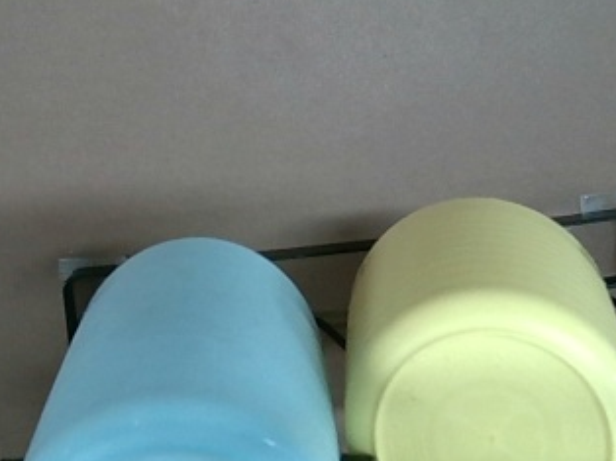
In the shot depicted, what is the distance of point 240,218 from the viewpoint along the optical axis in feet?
0.979

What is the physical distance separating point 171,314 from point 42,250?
0.452 ft

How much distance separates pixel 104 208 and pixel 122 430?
169 mm

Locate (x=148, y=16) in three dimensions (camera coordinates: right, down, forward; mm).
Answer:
(-60, -81, 280)

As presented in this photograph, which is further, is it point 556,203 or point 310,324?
point 556,203

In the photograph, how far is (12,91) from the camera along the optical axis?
27.6 cm

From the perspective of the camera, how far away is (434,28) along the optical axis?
0.298 meters

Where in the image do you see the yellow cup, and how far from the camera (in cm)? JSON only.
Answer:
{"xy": [495, 379], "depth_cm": 15.2}

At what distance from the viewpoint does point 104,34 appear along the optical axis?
27.8 cm

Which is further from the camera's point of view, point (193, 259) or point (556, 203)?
point (556, 203)

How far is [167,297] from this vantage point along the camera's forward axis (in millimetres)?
181

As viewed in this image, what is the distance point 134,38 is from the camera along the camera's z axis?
28.0 centimetres

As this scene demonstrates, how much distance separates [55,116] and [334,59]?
0.109m

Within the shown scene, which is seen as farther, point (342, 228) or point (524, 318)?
point (342, 228)

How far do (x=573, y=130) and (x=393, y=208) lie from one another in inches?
3.12

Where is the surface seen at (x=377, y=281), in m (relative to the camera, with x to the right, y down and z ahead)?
(0.016, 0.012, 0.180)

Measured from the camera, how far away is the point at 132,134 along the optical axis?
0.286m

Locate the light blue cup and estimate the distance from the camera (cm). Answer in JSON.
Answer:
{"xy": [177, 460], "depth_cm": 13.1}

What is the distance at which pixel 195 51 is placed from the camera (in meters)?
0.285
